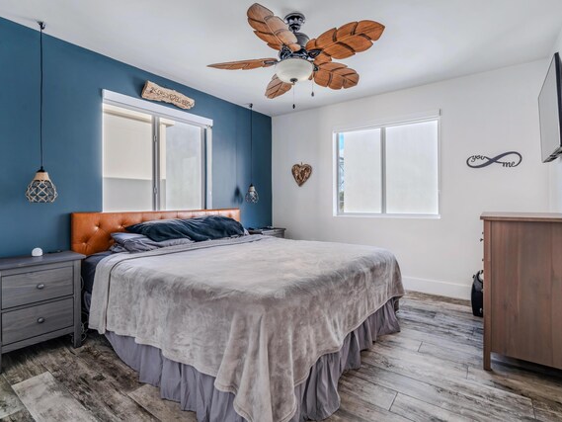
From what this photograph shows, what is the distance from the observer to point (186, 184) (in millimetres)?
4051

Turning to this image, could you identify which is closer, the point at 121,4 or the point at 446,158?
the point at 121,4

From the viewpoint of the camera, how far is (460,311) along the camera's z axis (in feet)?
10.9

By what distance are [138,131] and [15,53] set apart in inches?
48.2

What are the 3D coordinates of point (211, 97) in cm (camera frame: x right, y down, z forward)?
(-98, -160, 426)

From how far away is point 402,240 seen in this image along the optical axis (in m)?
4.24

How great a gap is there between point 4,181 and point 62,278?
939mm

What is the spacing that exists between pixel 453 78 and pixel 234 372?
13.4 feet

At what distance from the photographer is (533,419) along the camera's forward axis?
5.53 feet

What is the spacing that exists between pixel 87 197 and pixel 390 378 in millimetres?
3019

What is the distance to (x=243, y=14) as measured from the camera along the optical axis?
2425mm

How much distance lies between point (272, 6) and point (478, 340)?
313 cm

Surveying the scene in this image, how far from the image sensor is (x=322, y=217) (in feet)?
16.2

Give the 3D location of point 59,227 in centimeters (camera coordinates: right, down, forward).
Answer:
(-202, 15, 270)

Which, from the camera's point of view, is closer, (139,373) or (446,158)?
(139,373)

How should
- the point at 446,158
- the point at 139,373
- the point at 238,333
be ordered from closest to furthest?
the point at 238,333
the point at 139,373
the point at 446,158

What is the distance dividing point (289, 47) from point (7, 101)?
2.32m

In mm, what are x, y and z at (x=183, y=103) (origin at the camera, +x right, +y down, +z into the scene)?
(-1232, -1350, 3774)

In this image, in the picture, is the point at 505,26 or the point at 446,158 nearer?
the point at 505,26

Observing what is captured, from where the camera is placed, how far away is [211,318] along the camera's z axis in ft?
5.04

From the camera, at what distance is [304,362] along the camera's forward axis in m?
1.54

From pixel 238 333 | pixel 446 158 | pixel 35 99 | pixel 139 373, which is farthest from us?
pixel 446 158

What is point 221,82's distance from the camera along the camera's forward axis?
149 inches
